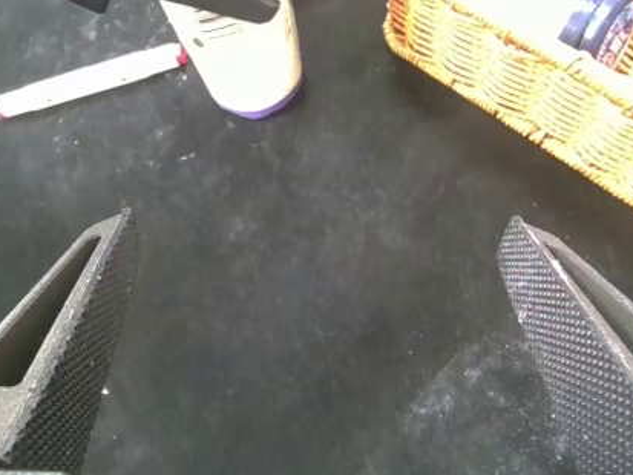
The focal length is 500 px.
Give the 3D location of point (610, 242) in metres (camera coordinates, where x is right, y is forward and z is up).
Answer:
(0.145, 0.256, -0.003)

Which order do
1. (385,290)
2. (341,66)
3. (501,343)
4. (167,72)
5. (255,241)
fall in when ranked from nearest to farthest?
(501,343), (385,290), (255,241), (341,66), (167,72)

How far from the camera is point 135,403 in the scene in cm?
26.6

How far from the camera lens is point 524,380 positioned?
237 mm

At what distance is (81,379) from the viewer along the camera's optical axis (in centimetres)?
9.6

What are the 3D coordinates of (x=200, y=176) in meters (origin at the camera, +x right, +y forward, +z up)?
(-0.075, 0.316, 0.038)

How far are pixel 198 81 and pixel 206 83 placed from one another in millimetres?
33

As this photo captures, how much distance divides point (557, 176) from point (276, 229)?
154 mm

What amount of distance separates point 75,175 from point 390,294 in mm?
229

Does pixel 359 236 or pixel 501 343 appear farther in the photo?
pixel 359 236

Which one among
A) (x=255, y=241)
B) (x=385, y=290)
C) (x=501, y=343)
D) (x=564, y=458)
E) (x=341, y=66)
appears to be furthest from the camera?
(x=341, y=66)

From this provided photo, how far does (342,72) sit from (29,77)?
0.825ft

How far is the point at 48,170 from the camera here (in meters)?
0.342

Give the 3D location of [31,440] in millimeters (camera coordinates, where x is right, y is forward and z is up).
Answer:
(-47, 77, -33)

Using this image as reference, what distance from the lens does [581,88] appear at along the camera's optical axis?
0.231 metres

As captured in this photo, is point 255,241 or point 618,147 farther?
point 255,241

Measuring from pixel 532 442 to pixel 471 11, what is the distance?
202 millimetres

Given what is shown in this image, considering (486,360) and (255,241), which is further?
(255,241)

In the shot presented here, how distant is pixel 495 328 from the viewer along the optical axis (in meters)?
0.249

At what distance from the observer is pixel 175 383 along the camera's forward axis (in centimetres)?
26.6

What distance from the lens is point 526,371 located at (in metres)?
0.239

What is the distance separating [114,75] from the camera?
35.3cm

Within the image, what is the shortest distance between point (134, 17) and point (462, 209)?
0.961ft
